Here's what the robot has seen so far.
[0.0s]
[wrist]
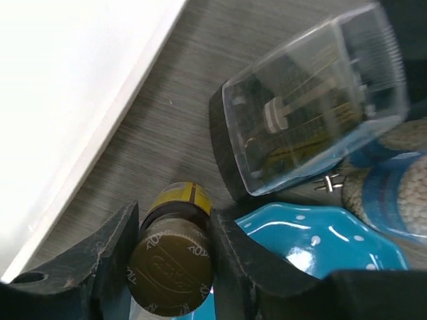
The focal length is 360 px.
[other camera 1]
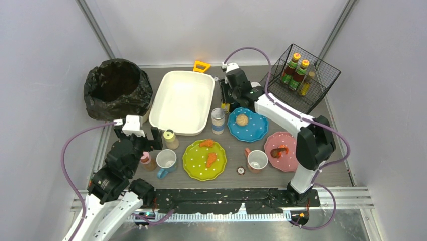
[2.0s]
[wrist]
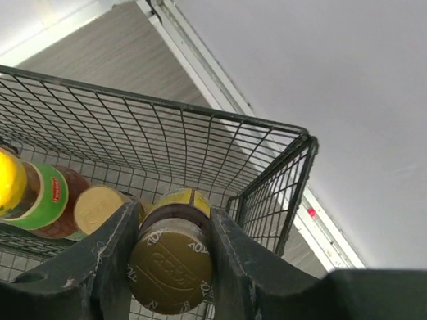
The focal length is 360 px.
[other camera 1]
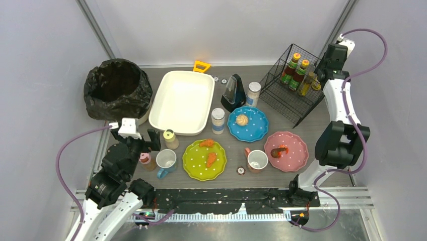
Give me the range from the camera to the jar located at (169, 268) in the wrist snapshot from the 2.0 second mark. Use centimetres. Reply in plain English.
The depth is 11 cm.
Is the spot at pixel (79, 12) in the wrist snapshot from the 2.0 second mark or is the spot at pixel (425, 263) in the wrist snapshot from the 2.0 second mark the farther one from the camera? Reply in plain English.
The spot at pixel (79, 12) in the wrist snapshot from the 2.0 second mark is the more distant one.
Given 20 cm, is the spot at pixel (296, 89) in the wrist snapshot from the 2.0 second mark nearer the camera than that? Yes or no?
No.
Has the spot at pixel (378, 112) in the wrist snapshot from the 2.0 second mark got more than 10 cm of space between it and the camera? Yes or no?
Yes.
